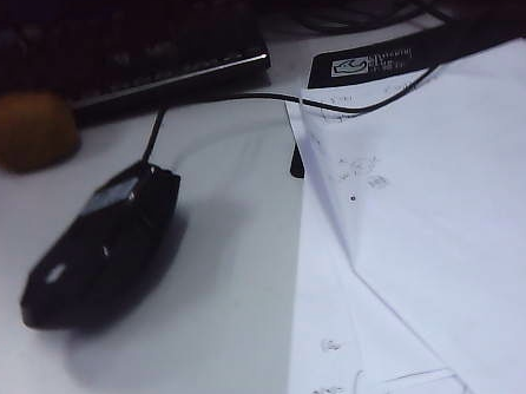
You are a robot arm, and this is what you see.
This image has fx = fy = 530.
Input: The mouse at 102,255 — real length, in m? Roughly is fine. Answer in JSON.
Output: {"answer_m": 0.11}
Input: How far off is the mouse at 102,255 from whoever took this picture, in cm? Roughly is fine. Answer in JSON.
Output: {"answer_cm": 26}
